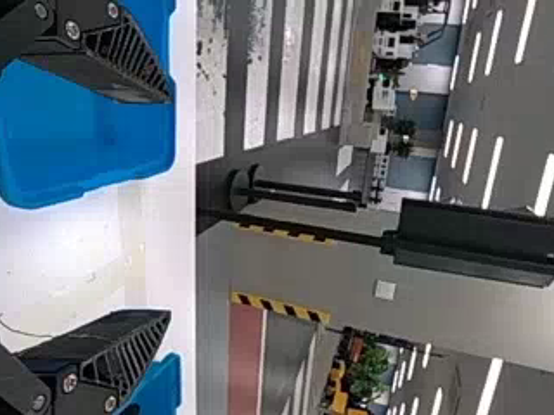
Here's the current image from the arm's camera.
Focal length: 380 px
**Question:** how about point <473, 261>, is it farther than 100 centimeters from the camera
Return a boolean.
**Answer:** true

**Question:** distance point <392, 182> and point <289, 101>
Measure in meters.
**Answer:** roughly 8.659 meters

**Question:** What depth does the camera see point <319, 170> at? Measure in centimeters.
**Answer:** roughly 543.2 centimeters

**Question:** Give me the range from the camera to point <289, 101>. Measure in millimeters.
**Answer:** roughly 3622 millimeters

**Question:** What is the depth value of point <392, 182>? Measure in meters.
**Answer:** roughly 11.542 meters

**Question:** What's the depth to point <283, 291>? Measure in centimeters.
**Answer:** roughly 281.5 centimeters

